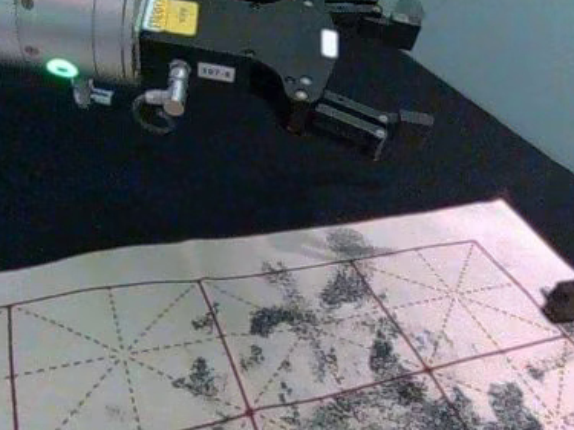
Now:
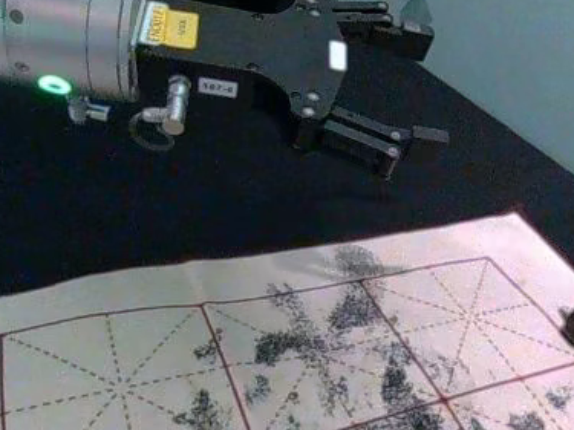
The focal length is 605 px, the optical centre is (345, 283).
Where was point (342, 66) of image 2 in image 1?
[333, 53]
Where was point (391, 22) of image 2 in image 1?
[380, 12]
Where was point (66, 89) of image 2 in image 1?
[73, 72]
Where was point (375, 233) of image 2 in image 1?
[366, 217]
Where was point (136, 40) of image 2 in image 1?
[140, 26]
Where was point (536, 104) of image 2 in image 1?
[524, 97]
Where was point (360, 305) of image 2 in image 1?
[350, 283]
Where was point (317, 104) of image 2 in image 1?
[309, 89]
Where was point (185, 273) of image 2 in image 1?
[185, 251]
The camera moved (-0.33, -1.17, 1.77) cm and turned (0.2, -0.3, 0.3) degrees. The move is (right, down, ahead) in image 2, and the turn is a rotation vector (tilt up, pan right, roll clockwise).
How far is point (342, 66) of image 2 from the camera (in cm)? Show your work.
Same point in image 1: (333, 53)
Lens distortion: small
With the camera's turn undone = (333, 53) rotated by (-0.2, 0.3, -0.3) degrees = (335, 55)
Disparity in y = 55 - 66 = -11 px
Pixels from centre = 55 - 283 = -228 px
Depth = (focal length * move down - pixels from centre * move ahead) / disparity = (605 * (-1.17) - (-228) * 1.77) / (-11) = (-707.85 - (-403.56)) / (-11) = -304.29 / (-11) = 27.7 cm
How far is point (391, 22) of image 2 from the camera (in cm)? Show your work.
Same point in image 1: (380, 12)
Lens distortion: small
With the camera's turn undone = (380, 12) rotated by (-0.2, 0.3, -0.3) degrees = (382, 14)
Disparity in x = 382 - 391 = -9 px, too small to triangulate
Depth: about 31.9 cm
